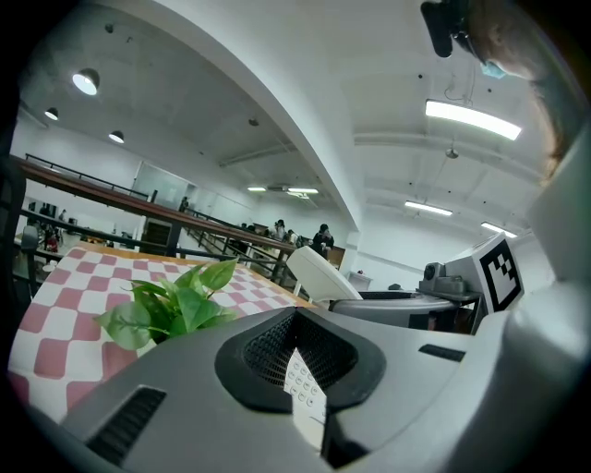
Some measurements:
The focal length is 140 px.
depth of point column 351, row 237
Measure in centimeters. ~459.8 cm
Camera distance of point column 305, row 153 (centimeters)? ~158.0 cm
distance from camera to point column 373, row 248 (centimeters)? ~422.8 cm
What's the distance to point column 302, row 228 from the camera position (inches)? ~221.3 in
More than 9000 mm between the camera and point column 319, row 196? No
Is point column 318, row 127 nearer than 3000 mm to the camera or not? Yes
